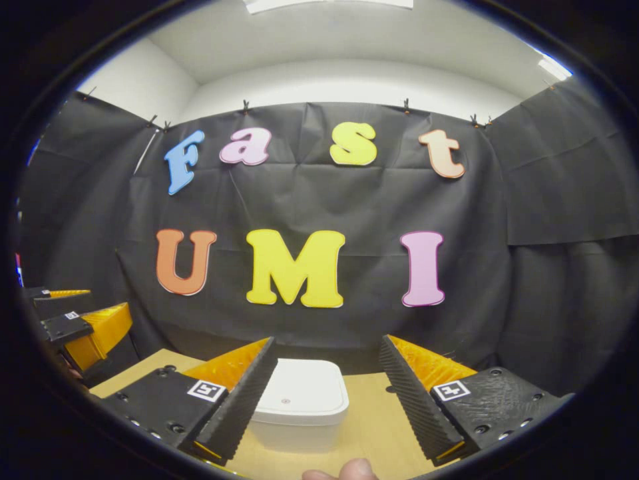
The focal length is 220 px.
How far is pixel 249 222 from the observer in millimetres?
748

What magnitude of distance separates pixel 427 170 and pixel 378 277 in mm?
523

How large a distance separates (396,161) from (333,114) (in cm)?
39.4

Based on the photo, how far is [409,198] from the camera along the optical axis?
729 millimetres

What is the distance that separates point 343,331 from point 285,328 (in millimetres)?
202

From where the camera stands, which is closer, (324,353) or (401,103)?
(324,353)

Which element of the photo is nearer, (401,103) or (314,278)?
(314,278)

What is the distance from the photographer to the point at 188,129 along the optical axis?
84.0 centimetres

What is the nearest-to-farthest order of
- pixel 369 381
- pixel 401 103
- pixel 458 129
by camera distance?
pixel 369 381 → pixel 458 129 → pixel 401 103

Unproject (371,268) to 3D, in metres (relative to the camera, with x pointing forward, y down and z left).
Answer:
(0.702, 0.109, -0.176)

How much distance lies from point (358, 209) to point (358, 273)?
0.257 meters

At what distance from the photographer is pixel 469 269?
2.157ft

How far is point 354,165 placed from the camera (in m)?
0.774

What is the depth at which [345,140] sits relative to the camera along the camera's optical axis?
794 mm

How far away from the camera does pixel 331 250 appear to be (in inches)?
28.33

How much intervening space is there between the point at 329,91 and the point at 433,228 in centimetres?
96.1

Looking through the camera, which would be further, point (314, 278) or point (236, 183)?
point (236, 183)

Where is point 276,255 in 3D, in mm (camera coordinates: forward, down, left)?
(723, 58, 149)

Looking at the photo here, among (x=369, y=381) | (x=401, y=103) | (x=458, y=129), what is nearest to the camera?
(x=369, y=381)

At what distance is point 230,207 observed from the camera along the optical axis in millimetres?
766

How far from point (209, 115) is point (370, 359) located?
5.190 feet

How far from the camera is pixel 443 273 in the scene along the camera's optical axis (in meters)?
0.665

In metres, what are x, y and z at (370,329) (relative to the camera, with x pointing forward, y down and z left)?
(0.668, 0.356, -0.176)
